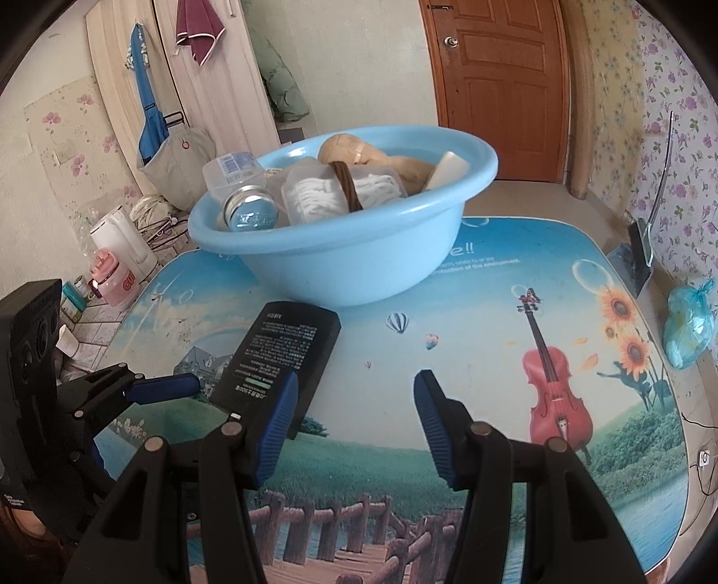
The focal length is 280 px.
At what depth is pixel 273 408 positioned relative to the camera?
3.55 inches

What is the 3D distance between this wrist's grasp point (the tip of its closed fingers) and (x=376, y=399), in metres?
0.034

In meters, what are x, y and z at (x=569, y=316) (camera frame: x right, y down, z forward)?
(0.161, 0.010, 0.161)

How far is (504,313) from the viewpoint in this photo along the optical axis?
0.178m

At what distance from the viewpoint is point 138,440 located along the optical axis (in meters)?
0.150

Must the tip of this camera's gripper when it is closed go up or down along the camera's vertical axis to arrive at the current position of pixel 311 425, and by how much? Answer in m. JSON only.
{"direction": "down", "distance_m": 0.035}

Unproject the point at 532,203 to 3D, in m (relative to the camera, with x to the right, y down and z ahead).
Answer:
(0.982, -0.551, 1.226)

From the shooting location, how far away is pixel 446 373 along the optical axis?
0.157 m

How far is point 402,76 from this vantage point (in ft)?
3.504

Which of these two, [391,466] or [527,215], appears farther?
[527,215]

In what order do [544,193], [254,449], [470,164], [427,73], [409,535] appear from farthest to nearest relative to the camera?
[544,193] > [427,73] > [470,164] > [409,535] > [254,449]

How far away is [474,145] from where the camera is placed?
18.2 centimetres

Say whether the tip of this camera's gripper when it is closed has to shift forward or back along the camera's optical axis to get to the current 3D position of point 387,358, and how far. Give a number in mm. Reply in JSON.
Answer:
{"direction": "forward", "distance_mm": 44}

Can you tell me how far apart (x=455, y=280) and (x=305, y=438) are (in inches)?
6.24

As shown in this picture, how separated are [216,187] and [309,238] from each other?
85 millimetres

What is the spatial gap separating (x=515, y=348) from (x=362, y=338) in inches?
4.12

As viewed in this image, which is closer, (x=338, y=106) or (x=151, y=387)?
(x=151, y=387)

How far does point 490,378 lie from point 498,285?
0.275 ft

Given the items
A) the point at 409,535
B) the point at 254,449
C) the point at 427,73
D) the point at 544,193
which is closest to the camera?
the point at 254,449

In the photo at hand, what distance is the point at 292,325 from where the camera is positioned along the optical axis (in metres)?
0.175

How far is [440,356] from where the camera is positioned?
16.6 centimetres

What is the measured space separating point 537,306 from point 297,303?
0.584 feet

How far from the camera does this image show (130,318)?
276mm

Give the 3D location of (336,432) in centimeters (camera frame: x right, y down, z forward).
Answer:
(-1.1, 7.3, 14.3)

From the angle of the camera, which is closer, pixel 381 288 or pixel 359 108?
pixel 381 288

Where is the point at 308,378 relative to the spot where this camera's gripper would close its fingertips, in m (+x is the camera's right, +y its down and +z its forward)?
(-0.027, 0.006, 0.021)

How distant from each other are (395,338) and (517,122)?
5.592 ft
